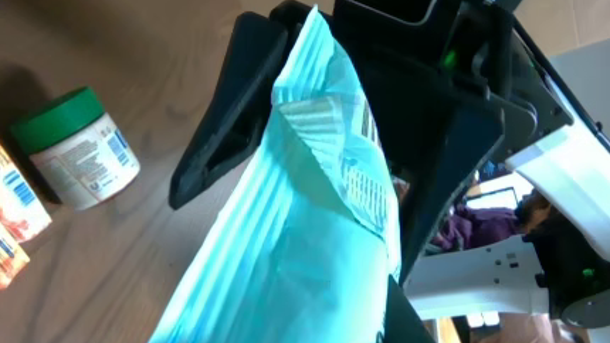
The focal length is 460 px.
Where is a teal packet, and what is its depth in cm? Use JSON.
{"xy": [271, 319], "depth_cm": 6.9}
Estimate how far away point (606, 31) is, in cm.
85.3
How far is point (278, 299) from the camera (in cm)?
6.7
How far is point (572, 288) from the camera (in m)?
0.41
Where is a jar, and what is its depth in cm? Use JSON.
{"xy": [70, 136], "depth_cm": 34.5}
